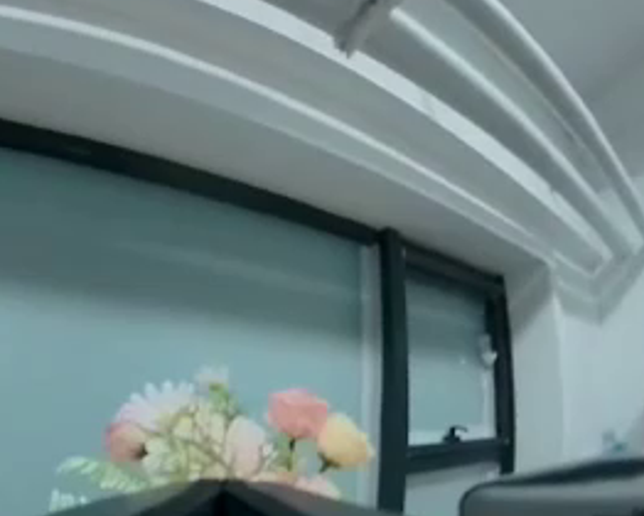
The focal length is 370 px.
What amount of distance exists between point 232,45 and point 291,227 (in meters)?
0.666

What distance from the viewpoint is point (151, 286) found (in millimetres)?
1001

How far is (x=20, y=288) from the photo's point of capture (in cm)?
76.1

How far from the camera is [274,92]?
1103 millimetres

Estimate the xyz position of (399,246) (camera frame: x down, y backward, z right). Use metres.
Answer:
(-0.048, -1.610, 0.324)

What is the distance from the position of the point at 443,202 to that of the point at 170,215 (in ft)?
3.239

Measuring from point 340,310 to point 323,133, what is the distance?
64.8 centimetres

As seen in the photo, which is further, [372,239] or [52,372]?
[372,239]

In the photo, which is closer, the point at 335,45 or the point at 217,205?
the point at 335,45

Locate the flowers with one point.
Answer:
[232, 433]

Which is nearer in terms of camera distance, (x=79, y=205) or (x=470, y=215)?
(x=79, y=205)

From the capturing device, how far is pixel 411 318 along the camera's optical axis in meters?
1.689

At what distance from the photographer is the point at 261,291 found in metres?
1.238

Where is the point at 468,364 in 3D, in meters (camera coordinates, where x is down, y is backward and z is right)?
(0.528, -1.897, 0.768)

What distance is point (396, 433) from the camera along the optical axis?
1300 millimetres

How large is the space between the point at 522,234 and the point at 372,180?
1.035m

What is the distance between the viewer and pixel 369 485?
1.254 m

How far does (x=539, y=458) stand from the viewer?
1.698m
